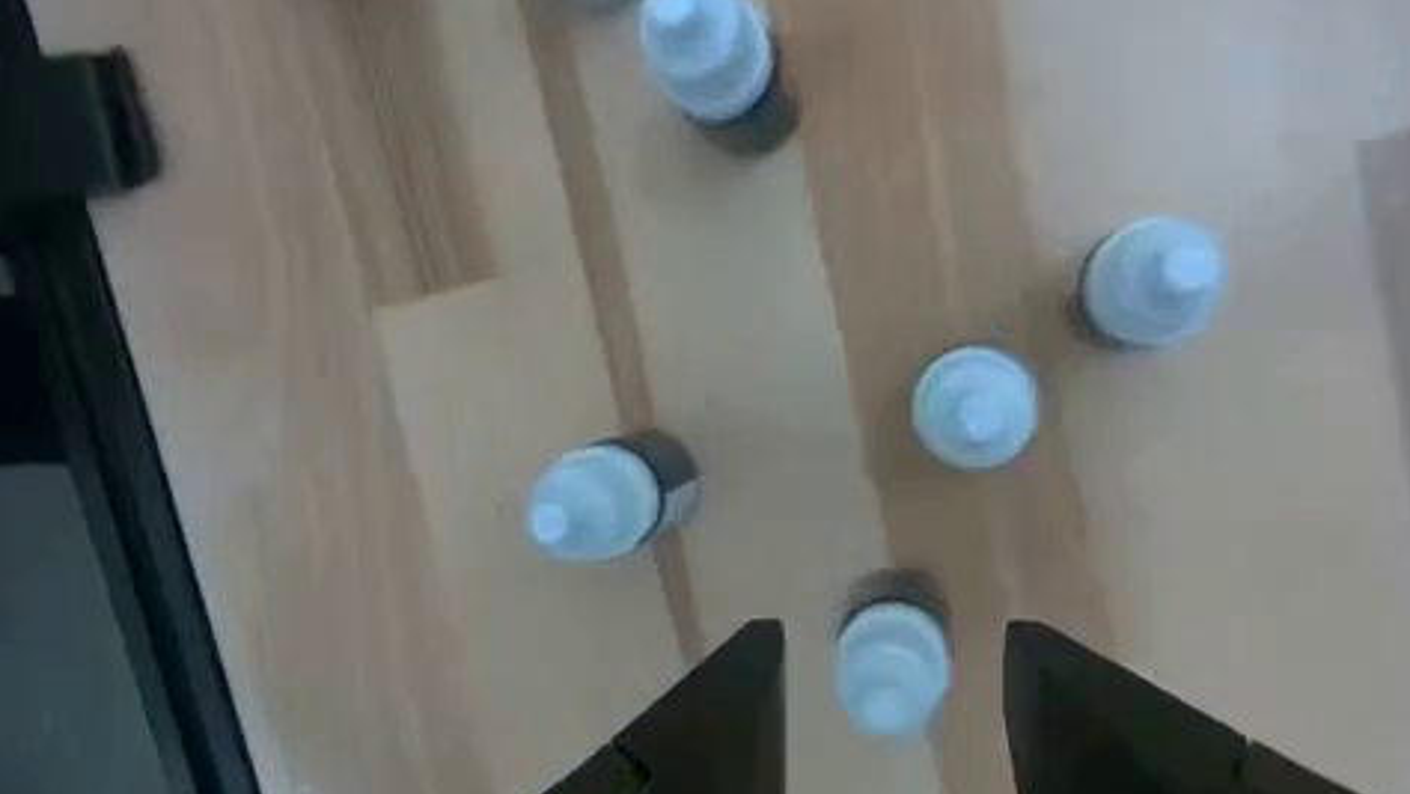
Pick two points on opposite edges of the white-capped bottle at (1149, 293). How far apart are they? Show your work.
Real span ≈ 1.7 cm
Endpoints: (1149, 218), (1149, 346)
Span in pixels = 346 − 218 = 128 px
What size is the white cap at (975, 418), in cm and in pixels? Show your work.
Real span ≈ 1.7 cm
Endpoints: (975, 346), (975, 468)
Span in pixels = 468 − 346 = 122 px
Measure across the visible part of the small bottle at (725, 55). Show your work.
Real span ≈ 1.7 cm
Endpoints: (676, 105), (762, 19)
Span in pixels = √((762 − 676)² + (105 − 19)²) = 122 px
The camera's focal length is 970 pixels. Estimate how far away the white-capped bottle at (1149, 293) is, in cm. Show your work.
Distance from the camera = focal length × real span / span in pixels = 970 × 1.7 / 128 = 12.9 cm
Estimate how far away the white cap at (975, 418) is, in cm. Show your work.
Distance from the camera = focal length × real span / span in pixels = 970 × 1.7 / 122 = 13.5 cm
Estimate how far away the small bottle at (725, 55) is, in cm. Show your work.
Distance from the camera = focal length × real span / span in pixels = 970 × 1.7 / 122 = 13.5 cm
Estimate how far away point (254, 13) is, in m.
0.181
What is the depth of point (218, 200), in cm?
18.7
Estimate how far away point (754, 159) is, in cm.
17.1
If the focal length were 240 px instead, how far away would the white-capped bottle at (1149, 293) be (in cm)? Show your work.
Distance from the camera = focal length × real span / span in pixels = 240 × 1.7 / 128 = 3.2 cm
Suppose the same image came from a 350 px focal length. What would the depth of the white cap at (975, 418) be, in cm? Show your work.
Distance from the camera = focal length × real span / span in pixels = 350 × 1.7 / 122 = 4.9 cm
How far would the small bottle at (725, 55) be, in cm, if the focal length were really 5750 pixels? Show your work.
Distance from the camera = focal length × real span / span in pixels = 5750 × 1.7 / 122 = 80.1 cm
